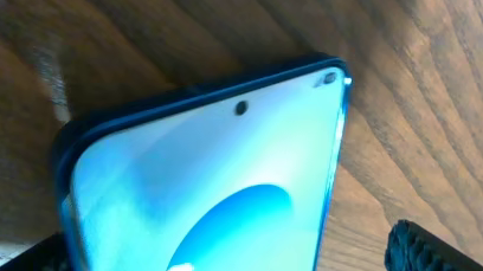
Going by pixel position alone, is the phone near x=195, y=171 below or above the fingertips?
Above
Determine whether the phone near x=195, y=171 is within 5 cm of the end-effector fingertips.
Yes
